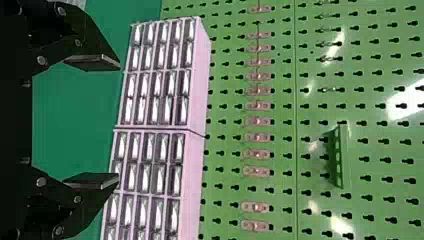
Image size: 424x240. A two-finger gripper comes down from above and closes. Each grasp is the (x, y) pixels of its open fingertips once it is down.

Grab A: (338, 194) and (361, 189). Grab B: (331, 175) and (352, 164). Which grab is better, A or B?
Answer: B

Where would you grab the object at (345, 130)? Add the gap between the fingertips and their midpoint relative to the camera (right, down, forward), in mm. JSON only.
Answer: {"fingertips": [[330, 161], [353, 157]], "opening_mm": 56, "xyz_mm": [334, 97, 557]}

